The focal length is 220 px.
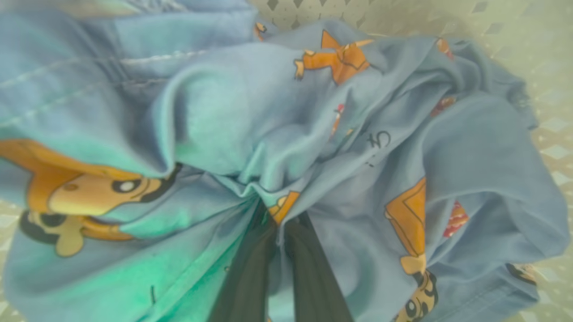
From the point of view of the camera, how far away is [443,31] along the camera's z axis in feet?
0.45

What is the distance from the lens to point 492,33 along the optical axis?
0.456 feet

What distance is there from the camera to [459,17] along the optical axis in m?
0.13

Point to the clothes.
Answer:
[313,134]
